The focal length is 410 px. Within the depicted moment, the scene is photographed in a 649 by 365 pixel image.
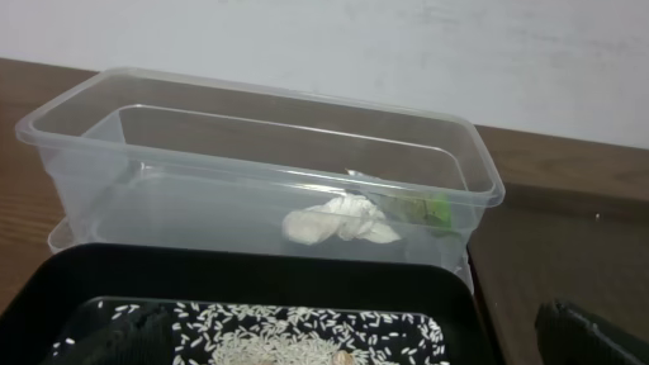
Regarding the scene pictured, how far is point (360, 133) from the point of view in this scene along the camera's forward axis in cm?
37.0

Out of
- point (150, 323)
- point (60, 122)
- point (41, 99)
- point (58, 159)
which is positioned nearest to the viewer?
point (150, 323)

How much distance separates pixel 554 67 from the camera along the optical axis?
0.540 meters

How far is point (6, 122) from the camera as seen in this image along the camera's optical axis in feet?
1.526

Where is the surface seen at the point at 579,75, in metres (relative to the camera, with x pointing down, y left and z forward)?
(-0.148, -0.354, 0.541)

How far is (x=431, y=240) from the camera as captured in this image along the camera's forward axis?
0.277m

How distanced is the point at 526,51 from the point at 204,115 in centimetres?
42.6

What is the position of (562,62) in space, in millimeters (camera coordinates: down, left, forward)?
(-163, -324, 535)

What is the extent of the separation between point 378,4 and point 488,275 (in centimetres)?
36.5

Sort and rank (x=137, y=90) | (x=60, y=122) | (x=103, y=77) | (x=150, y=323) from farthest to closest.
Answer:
(x=137, y=90) → (x=103, y=77) → (x=60, y=122) → (x=150, y=323)

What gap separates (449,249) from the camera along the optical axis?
28.4 cm

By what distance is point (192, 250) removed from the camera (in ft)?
0.892

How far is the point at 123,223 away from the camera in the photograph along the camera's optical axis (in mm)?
298

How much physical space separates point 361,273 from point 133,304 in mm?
151

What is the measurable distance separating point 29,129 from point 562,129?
625mm

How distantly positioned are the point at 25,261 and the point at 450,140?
0.337 metres

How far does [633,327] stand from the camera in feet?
0.980

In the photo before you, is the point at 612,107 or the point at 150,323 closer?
the point at 150,323

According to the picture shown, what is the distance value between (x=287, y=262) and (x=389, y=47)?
0.378 metres

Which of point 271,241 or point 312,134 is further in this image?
point 312,134

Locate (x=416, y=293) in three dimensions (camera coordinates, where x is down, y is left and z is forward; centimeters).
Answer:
(7.8, -6.5, 28.5)

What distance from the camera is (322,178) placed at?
10.05 inches

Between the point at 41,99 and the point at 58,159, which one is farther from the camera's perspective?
the point at 41,99
